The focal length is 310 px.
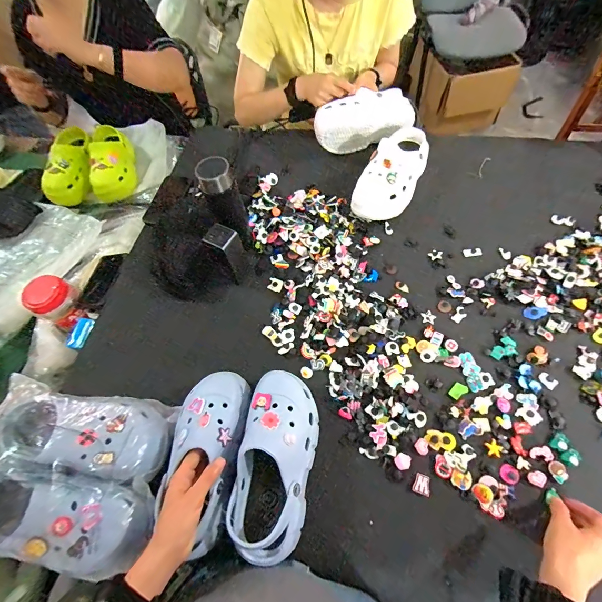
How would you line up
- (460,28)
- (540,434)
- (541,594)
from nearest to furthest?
(541,594) < (540,434) < (460,28)

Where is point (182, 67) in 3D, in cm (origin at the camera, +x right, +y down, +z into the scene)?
(-41.0, -80.8, 108.5)

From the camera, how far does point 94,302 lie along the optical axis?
27.13 inches

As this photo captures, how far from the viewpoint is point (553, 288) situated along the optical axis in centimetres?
60.0

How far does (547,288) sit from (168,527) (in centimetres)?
72.8

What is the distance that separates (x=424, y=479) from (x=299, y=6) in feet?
3.355

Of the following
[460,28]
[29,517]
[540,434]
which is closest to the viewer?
[29,517]

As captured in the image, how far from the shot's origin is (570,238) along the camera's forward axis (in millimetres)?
643

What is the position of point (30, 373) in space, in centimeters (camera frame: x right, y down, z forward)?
(-54.3, 14.5, 63.0)

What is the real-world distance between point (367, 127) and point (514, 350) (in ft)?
1.945

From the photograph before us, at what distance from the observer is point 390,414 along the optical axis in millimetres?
515

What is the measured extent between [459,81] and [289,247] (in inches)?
63.29

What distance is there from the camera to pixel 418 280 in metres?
0.636

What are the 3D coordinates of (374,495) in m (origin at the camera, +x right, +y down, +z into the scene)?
(0.111, 0.296, 0.476)

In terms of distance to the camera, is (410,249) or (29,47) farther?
(29,47)

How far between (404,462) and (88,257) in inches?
33.50

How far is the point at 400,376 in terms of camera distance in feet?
1.788

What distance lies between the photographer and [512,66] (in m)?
1.571

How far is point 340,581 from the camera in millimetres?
434

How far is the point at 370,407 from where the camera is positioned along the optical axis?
0.524 meters

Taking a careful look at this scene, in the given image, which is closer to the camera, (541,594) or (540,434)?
(541,594)

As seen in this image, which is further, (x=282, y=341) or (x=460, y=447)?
(x=282, y=341)

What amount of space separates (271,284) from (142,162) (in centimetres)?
70.3
